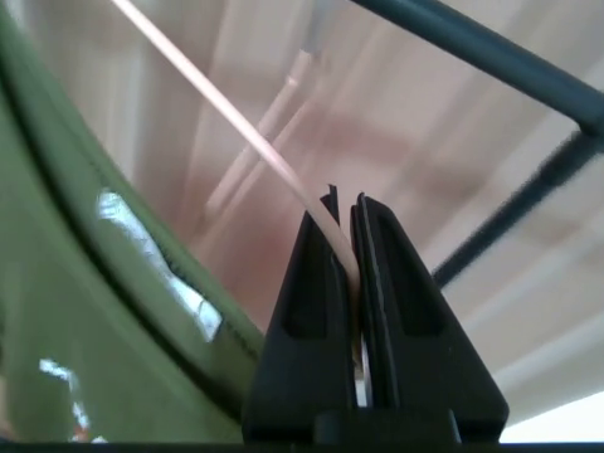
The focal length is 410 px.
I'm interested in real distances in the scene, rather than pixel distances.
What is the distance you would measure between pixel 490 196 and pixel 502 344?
43.7 cm

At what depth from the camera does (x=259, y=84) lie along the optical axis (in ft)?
2.013

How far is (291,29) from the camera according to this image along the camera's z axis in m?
0.542

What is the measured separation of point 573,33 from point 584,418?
0.922 m

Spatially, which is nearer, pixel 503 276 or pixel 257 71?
pixel 257 71

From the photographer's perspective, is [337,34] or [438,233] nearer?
[337,34]

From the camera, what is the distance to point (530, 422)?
1.056 m

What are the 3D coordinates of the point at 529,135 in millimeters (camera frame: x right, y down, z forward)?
(335, -135, 586)

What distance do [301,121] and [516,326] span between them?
651mm

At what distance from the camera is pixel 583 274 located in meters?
0.726

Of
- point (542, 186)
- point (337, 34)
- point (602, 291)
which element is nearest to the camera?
point (542, 186)

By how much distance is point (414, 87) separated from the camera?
56.2cm

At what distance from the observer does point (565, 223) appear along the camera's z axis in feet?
2.217

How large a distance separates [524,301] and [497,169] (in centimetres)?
33.9

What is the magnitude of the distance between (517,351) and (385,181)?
56.1 cm

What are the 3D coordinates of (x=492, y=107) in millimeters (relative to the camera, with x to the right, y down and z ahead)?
(271, -169, 568)

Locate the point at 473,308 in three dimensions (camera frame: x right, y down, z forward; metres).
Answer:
(0.376, 0.181, 0.879)

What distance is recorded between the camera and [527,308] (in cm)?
83.1

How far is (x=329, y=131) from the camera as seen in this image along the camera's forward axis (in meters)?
0.653

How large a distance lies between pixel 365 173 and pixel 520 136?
0.242m

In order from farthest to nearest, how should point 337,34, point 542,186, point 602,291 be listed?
point 602,291 → point 337,34 → point 542,186

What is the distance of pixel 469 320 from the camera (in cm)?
89.9

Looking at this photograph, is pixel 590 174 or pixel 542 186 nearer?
pixel 542 186
